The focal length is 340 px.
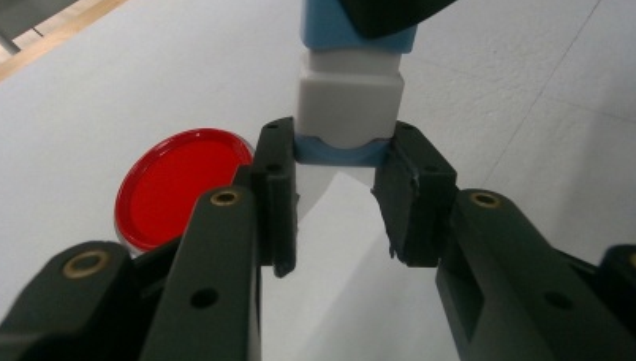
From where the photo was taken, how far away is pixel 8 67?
1.212 feet

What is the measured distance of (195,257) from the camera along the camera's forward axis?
0.200ft

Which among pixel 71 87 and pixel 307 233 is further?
pixel 71 87

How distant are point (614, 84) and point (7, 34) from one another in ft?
5.944

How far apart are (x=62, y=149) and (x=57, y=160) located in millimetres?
10

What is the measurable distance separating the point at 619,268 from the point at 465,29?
210 millimetres

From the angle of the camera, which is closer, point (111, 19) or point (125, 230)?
point (125, 230)

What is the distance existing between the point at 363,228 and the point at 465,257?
89 mm

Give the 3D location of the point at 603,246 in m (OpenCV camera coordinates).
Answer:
(0.114, 0.026, 0.137)

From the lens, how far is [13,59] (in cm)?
37.9

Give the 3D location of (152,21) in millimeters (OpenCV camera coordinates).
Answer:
(-157, -151, 321)

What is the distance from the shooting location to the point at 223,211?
74 mm

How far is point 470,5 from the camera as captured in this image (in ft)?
0.801

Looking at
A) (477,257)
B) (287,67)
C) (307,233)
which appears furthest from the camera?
(287,67)

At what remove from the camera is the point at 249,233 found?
67 millimetres

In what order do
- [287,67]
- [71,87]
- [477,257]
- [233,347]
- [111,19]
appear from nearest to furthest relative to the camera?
[233,347] → [477,257] → [287,67] → [71,87] → [111,19]

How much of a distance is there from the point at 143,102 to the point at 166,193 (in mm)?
108

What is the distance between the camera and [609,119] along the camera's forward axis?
17.0 centimetres

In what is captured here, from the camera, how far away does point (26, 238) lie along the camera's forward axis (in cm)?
19.5

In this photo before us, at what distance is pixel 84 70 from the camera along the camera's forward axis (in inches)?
11.51

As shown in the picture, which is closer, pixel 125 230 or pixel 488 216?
pixel 488 216

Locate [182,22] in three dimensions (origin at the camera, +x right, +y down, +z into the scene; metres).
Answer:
(-0.122, -0.143, 0.308)

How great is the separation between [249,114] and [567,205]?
176mm
